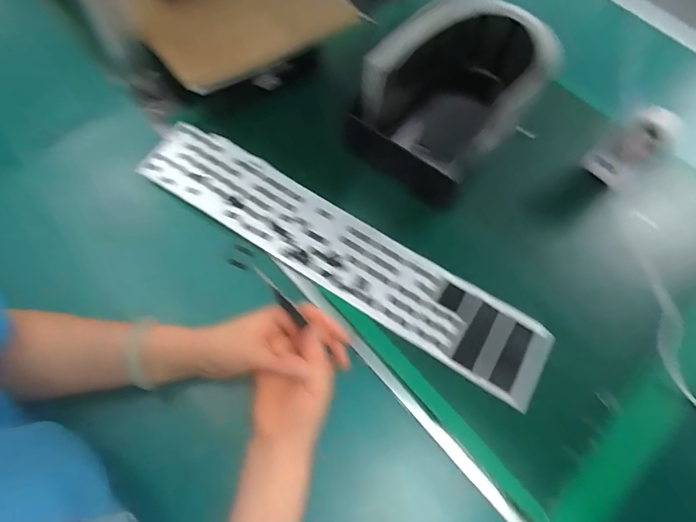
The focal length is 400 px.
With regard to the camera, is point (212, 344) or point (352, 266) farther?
point (352, 266)

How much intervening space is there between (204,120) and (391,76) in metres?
0.266

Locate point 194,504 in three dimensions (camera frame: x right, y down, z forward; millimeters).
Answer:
(-153, 243, 399)

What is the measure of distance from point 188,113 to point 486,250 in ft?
1.566

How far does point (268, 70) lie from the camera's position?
1.543ft

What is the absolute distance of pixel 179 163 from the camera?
477 millimetres

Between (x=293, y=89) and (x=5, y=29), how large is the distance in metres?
0.632

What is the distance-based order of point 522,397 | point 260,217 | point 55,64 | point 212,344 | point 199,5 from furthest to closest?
point 55,64 > point 199,5 > point 260,217 > point 522,397 > point 212,344

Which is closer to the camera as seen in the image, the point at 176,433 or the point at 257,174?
the point at 176,433

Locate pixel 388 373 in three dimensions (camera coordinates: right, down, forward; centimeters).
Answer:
(4.2, 11.9, 42.0)

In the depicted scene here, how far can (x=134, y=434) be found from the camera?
1.266ft

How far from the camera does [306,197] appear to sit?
1.533ft

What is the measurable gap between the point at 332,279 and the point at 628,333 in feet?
1.528

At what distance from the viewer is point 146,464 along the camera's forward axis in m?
0.390

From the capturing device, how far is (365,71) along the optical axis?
0.438 meters

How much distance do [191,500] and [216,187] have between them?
0.330 metres

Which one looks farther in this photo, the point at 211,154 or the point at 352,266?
the point at 211,154

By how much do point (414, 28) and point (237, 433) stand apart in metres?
0.486

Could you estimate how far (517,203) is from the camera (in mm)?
582

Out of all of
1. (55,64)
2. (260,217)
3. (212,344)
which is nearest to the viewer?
(212,344)

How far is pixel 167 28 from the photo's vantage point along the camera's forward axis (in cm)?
57.4

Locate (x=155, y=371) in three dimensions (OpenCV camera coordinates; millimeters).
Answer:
(-169, 97, 351)

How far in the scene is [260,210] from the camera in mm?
457
